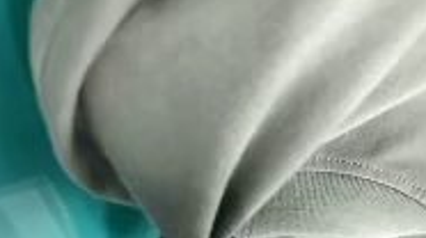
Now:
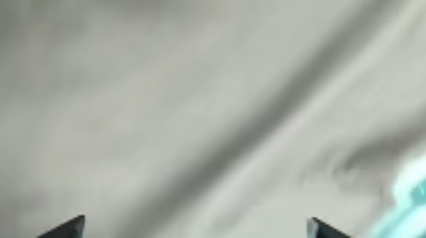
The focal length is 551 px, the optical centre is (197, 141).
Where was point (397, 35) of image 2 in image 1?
out of view
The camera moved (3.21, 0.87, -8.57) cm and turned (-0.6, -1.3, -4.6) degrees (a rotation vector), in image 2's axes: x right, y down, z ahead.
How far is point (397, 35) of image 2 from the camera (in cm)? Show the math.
Match in image 1: out of view, so can't triangulate
Depth ≈ 35.2 cm
